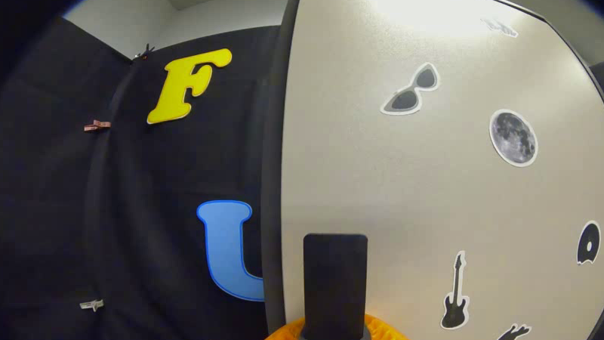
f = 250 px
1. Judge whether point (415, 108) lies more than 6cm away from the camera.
Yes
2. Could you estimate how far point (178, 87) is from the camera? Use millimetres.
683
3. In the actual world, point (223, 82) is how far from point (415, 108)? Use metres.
0.703
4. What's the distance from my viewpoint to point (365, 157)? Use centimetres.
12.6
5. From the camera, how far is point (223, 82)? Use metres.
0.695
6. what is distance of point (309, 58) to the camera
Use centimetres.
14.8
